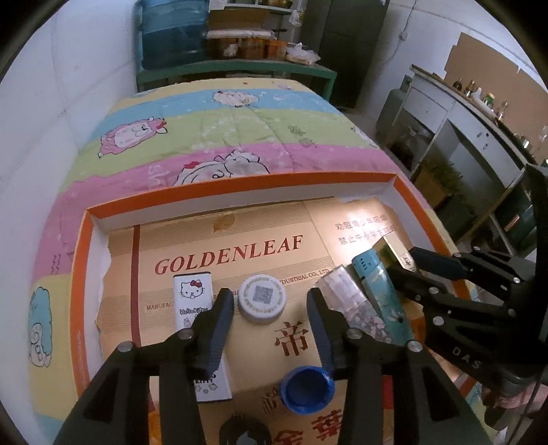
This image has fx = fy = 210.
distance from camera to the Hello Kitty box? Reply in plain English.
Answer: From the viewpoint of this photo, the Hello Kitty box is 10.9 centimetres away.
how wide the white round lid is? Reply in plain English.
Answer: Measured across, the white round lid comes to 2.9 centimetres.
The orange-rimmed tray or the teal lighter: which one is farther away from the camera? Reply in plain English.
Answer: Comparing how far the orange-rimmed tray and the teal lighter are from the camera, the farther is the orange-rimmed tray.
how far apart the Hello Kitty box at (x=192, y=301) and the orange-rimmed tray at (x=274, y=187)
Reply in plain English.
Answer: Taking depth into account, the Hello Kitty box and the orange-rimmed tray are 10.7 centimetres apart.
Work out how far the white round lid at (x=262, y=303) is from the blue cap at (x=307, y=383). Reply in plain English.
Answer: From the white round lid to the blue cap it is 5.5 centimetres.
